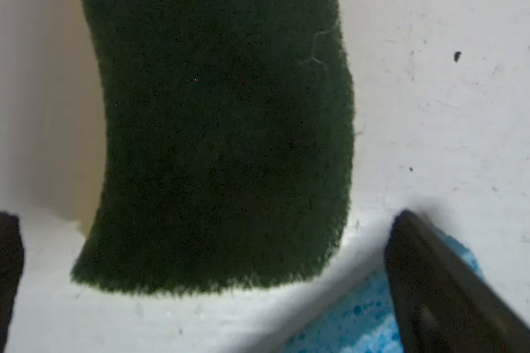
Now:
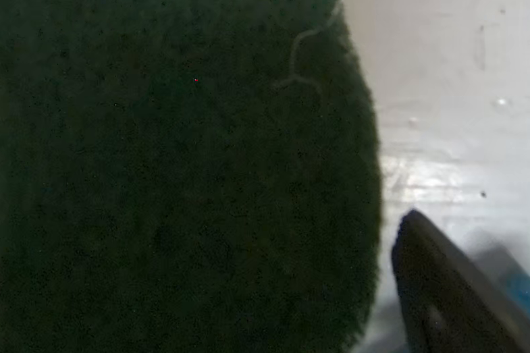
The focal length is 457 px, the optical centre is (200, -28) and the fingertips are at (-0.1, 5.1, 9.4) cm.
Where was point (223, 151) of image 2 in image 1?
[265, 103]
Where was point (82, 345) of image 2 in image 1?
[161, 236]
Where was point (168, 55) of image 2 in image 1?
[239, 36]
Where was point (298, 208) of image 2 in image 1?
[307, 148]
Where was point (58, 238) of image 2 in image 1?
[154, 155]
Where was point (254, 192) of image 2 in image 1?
[282, 133]
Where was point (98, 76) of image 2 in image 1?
[195, 45]
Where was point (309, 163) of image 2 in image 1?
[316, 118]
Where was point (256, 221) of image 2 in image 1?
[282, 154]
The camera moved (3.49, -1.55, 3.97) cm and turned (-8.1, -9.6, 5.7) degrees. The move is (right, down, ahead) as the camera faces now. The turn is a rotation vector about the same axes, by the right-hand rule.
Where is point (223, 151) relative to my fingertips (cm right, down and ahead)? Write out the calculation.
In image 1: (265, 103)
Lens distortion: small
Without the rotation = (265, 103) rotated by (8.1, 9.6, -5.7) degrees = (352, 28)
Parallax in x = 352 − 223 = 129 px
Pixels from centre = 352 − 200 = 152 px
Depth = (focal length × move right − pixels from centre × move ahead) / parallax = (457 × 3.49 − 152 × 3.97) / 129 = (1594.93 − 603.44) / 129 = 991.49 / 129 = 7.7 cm
Right of the camera ≈ 0.4 cm
Down from the camera ≈ 2.8 cm
From the fingertips = (right, down, depth) − fingertips = (0.4, 2.8, 7.7) − (-0.1, 5.1, 9.4) = (0.5, -2.3, -1.7) cm
Between the fingers? no
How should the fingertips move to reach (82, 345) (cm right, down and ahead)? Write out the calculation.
In image 1: (161, 236)
Lens distortion: small
Without the rotation = (161, 236) rotated by (8.1, 9.6, -5.7) degrees = (260, 155)
Parallax in y = 155 − 345 = -190 px
Pixels from centre = 155 − (-28) = 183 px
Depth = (focal length × move down − pixels from centre × move ahead) / parallax = (457 × (-1.55) − 183 × 3.97) / (-190) = (-708.35 − 726.51) / (-190) = -1434.86 / (-190) = 7.6 cm
Right of the camera ≈ -2.0 cm
Down from the camera ≈ 5.8 cm
From the fingertips = (right, down, depth) − fingertips = (-2.0, 5.8, 7.6) − (-0.1, 5.1, 9.4) = (-1.9, 0.7, -1.8) cm
Between the fingers? yes
